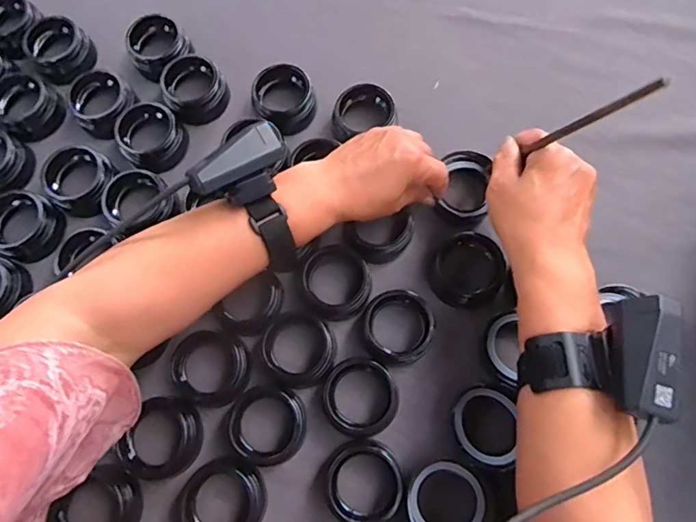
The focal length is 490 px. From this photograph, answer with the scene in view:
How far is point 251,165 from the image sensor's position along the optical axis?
1.163ft

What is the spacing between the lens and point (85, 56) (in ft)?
1.76

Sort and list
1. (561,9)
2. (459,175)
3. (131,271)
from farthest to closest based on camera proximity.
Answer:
(561,9) > (459,175) > (131,271)

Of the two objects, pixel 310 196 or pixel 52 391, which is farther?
pixel 310 196

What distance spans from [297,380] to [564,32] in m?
0.47

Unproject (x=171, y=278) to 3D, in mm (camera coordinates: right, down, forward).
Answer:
(-121, 12, 336)

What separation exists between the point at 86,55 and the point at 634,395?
23.59 inches

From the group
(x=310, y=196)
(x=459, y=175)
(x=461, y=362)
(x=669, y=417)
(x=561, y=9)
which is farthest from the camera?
(x=561, y=9)

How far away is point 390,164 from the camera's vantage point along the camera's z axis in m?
0.40

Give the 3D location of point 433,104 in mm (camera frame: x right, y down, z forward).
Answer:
(91, -167, 524)

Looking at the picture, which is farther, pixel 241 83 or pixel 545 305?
pixel 241 83

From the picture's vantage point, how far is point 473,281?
45.9 centimetres

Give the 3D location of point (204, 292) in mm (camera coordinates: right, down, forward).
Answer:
(-103, 23, 352)

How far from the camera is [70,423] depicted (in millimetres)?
294

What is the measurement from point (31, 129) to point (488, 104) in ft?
1.60

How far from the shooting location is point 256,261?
0.37 metres

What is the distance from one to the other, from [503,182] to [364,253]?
0.493ft

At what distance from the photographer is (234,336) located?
0.45m

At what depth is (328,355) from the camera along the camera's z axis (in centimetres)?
43.6

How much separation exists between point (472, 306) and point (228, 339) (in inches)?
8.97

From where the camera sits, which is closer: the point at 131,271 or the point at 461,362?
the point at 131,271

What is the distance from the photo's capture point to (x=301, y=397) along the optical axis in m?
0.44

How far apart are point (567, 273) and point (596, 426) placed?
0.10 meters
